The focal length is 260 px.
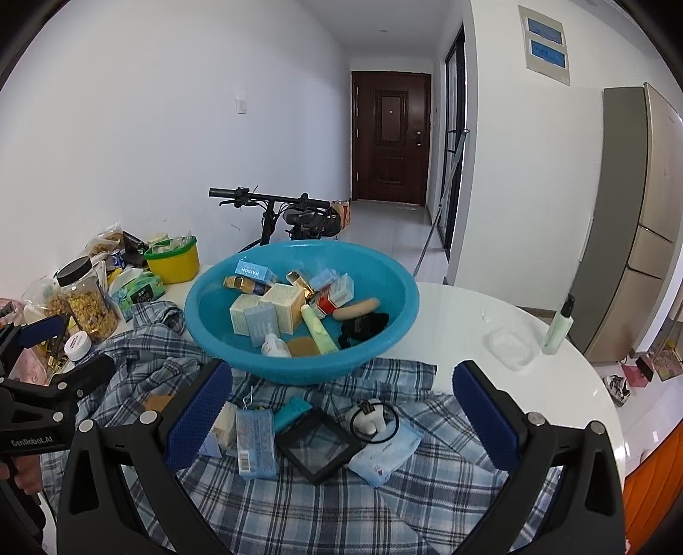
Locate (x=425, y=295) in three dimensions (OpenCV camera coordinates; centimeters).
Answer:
(17.9, 2.1, 52.9)

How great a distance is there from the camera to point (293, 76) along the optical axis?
1.53m

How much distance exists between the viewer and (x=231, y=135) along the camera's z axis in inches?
44.15

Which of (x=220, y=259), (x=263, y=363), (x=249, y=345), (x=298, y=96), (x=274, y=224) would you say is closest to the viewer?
(x=263, y=363)

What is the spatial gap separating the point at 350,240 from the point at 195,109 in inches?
81.34

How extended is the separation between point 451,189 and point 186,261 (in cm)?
243.1

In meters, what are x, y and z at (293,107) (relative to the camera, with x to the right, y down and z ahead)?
(-0.366, -1.391, 1.690)

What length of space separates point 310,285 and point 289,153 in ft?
5.67

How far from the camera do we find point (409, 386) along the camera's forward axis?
33.4 cm

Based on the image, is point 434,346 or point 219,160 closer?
point 434,346

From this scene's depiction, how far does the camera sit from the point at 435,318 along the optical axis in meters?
0.46

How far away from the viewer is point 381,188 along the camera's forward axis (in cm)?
399.6

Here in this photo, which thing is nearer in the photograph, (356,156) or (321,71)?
(321,71)

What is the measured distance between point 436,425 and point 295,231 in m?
1.33

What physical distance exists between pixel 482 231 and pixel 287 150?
148.6 cm

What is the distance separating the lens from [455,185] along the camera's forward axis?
7.291 ft

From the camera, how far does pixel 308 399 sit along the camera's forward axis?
308mm

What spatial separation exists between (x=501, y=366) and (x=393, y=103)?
407.5 centimetres

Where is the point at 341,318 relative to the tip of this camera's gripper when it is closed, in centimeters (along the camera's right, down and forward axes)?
(0.1, 1.7, 29.3)

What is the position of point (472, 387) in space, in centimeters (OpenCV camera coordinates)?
(5.0, 3.9, 8.6)

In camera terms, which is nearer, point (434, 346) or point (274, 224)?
point (434, 346)

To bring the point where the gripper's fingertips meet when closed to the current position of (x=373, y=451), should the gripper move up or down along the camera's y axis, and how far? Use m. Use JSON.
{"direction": "down", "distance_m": 0.135}

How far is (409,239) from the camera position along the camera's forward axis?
2774 mm

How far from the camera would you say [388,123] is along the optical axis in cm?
338.9

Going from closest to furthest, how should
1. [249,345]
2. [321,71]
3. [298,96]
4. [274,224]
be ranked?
1. [249,345]
2. [274,224]
3. [298,96]
4. [321,71]

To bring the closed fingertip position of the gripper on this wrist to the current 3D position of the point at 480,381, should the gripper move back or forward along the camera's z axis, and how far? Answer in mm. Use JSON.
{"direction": "back", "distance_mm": 46}

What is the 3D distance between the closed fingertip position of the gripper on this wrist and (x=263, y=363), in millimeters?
146
